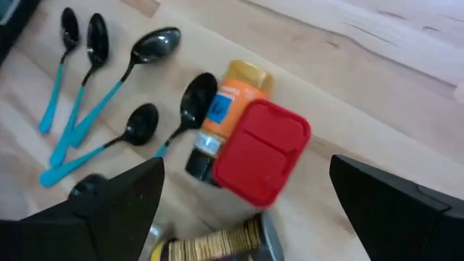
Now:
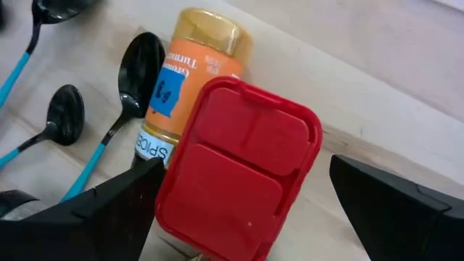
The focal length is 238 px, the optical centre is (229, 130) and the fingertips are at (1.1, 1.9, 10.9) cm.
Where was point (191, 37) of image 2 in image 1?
[237, 77]
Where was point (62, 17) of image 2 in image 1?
[148, 60]
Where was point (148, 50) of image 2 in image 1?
[206, 84]
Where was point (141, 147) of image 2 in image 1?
[198, 144]
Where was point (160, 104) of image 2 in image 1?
[214, 116]
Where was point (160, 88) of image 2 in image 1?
[215, 107]
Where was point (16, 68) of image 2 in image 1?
[110, 91]
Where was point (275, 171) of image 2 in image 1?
[283, 148]
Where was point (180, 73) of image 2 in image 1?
[229, 98]
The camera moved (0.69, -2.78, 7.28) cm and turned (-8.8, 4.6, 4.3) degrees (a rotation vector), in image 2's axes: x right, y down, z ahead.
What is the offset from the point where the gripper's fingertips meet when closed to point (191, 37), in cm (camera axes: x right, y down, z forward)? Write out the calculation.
In image 1: (237, 77)
Lens distortion: small
Without the rotation = (237, 77) rotated by (8.8, -4.6, -4.3) degrees = (212, 37)
Disparity in x = 212 − 191 = 21 px
Pixels from centre = 212 − 229 = -17 px
Depth = (focal length × move right − pixels from centre × move ahead) ÷ disparity = (238 × 0.69 − (-17) × 7.28) ÷ 21 = (164.22 − (-123.76)) ÷ 21 = 287.98 ÷ 21 = 13.7 cm
Right of the camera = (x − centre x) × depth ÷ focal length = (191 − 229) × 13.7 ÷ 238 = -2.2 cm
Down from the camera = (y − centre y) × depth ÷ focal length = (37 − 130) × 13.7 ÷ 238 = -5.4 cm
From the fingertips = (right, down, depth) − fingertips = (-2.2, -5.4, 13.7) − (1.1, 1.9, 10.9) = (-3.3, -7.3, 2.8) cm
Between the fingers? no
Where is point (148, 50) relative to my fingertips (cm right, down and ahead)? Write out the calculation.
In image 1: (206, 84)
Lens distortion: small
Without the rotation = (206, 84) rotated by (8.8, -4.6, -4.3) degrees = (180, 47)
Disparity in x = 180 − 148 = 32 px
Pixels from centre = 180 − 229 = -49 px
Depth = (focal length × move right − pixels from centre × move ahead) ÷ disparity = (238 × 0.69 − (-49) × 7.28) ÷ 32 = (164.22 − (-356.72)) ÷ 32 = 520.94 ÷ 32 = 16.3 cm
Right of the camera = (x − centre x) × depth ÷ focal length = (148 − 229) × 16.3 ÷ 238 = -5.5 cm
Down from the camera = (y − centre y) × depth ÷ focal length = (50 − 130) × 16.3 ÷ 238 = -5.5 cm
From the fingertips = (right, down, depth) − fingertips = (-5.5, -5.5, 16.3) − (1.1, 1.9, 10.9) = (-6.6, -7.4, 5.4) cm
Between the fingers? no
